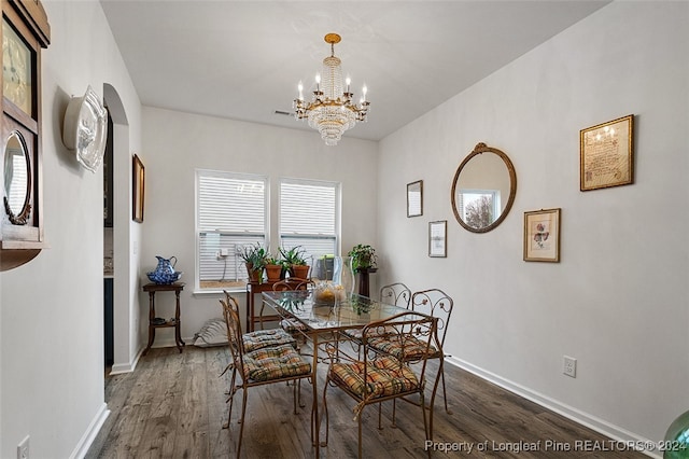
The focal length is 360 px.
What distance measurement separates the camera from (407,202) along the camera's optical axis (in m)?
4.59

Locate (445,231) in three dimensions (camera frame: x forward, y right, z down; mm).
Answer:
(3881, 1081, 17)

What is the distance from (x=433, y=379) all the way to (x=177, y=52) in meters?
3.55

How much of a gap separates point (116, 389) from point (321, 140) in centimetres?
363

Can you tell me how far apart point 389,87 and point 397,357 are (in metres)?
2.54

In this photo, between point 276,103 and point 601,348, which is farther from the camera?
point 276,103

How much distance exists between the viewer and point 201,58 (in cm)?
306

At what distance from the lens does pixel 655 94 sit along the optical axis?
2.13 metres

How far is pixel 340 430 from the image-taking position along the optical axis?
92.5 inches

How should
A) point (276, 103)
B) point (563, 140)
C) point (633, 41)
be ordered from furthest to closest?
point (276, 103) > point (563, 140) > point (633, 41)

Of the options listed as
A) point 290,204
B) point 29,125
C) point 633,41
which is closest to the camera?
point 29,125

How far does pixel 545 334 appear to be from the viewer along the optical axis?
9.04 feet

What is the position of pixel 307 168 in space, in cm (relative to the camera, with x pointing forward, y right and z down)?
(495, -51, -83)

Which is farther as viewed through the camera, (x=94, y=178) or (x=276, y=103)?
(x=276, y=103)

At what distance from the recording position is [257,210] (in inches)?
187

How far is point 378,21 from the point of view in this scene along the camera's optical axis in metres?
2.52

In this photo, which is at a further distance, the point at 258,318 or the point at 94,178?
the point at 258,318

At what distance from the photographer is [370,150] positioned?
210 inches

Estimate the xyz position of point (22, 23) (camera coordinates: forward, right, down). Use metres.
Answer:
(1.22, -1.09, -0.69)

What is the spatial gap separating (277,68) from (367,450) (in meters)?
3.03

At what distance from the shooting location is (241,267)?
15.4 feet

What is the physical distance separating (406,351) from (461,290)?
1.34 m

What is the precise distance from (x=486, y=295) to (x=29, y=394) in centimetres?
318
